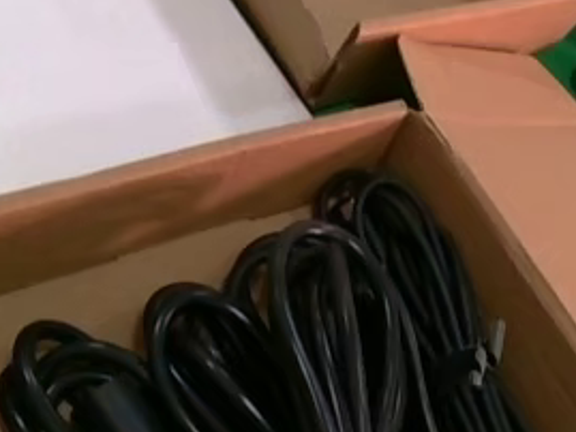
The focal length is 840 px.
For pixel column 255, row 105 and pixel column 52, row 172, which is farther from the camera?
Pixel column 255, row 105
how far away is pixel column 499, row 163 from the camera in this shot
Don't use digits.
Thirty-five centimetres
depth from camera for pixel column 33, row 225
Don't use digits.
Twenty-six centimetres
Could you estimate how far pixel column 1, row 131 is from the camera? Don't use digits.
Thirty-three centimetres
distance camera pixel column 433, row 264
Don't use digits.
Thirty-two centimetres
Estimate, in the real 3D scene, the distance from pixel column 281, row 135 to pixel column 33, row 225. Don't use digits.
Nine centimetres
